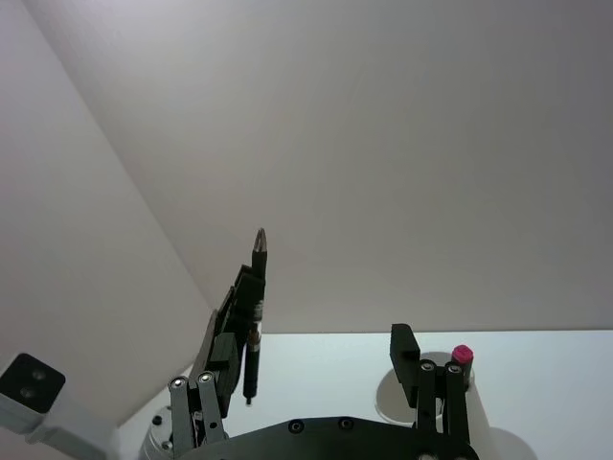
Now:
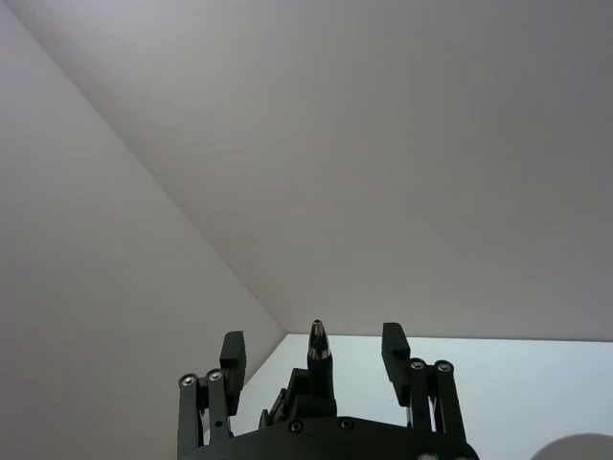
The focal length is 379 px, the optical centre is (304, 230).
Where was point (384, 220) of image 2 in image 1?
[320, 225]
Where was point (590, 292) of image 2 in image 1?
[458, 290]
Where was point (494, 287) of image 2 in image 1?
[396, 286]
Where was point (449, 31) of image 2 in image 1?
[374, 90]
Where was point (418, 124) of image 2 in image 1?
[350, 150]
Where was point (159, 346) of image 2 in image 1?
[105, 323]
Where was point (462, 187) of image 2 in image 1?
[377, 201]
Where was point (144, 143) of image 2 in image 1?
[126, 138]
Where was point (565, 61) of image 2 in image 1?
[440, 121]
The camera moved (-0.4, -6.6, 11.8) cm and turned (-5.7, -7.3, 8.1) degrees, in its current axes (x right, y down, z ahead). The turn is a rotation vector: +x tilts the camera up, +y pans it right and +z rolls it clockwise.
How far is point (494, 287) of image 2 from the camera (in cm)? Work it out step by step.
In image 1: (396, 286)
Lens distortion: small
Corrected for the turn = (396, 286) rotated by (5.7, 7.3, -8.1) degrees = (453, 232)
Parallax in y = 232 - 287 = -55 px
Pixels from centre = 232 - 230 = 2 px
Depth = (focal length × move down - pixels from centre × move ahead) / parallax = (379 × (-6.6) - 2 × 11.8) / (-55) = (-2501.4 - 23.6) / (-55) = -2525 / (-55) = 45.9 cm
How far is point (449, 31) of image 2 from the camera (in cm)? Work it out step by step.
In image 1: (374, 90)
Lens distortion: small
Corrected for the turn = (374, 90) rotated by (5.7, 7.3, -8.1) degrees = (405, 28)
Parallax in x = 405 - 449 = -44 px
Pixels from centre = 405 - 304 = 101 px
Depth = (focal length × move right - pixels from centre × move ahead) / parallax = (379 × (-0.4) - 101 × 11.8) / (-44) = (-151.6 - 1191.8) / (-44) = -1343.4 / (-44) = 30.5 cm
